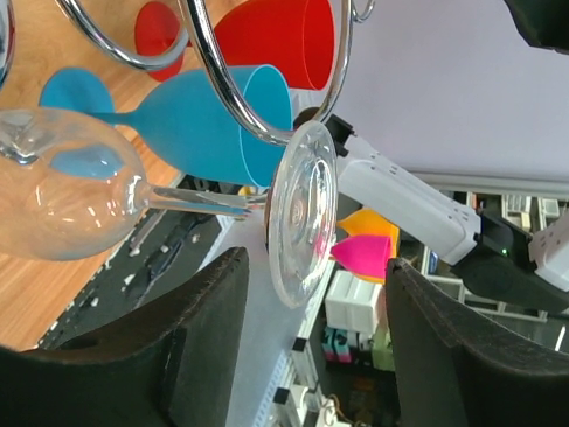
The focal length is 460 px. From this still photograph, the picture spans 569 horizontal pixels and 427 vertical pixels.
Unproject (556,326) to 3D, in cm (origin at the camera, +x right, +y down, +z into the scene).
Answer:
(232.6, 96.6, 374.9)

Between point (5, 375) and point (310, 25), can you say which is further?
point (310, 25)

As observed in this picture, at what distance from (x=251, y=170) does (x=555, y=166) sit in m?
0.694

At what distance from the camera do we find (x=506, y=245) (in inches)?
20.70

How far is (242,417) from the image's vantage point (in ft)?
2.316

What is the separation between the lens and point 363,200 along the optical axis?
54.8 cm

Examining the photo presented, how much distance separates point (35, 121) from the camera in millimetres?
188

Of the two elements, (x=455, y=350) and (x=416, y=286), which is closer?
(x=455, y=350)

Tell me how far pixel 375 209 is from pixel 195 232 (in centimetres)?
21.5

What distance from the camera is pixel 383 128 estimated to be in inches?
33.93

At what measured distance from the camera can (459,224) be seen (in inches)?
20.62

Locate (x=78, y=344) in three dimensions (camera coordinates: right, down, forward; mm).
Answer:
(-31, 20, 71)

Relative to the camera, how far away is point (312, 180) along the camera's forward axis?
16.7cm

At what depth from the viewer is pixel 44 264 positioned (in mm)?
355

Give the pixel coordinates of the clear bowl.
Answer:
(41, 197)

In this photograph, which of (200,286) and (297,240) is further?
(297,240)

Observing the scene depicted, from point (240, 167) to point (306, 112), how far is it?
286 mm

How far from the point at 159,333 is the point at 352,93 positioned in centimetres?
80.7
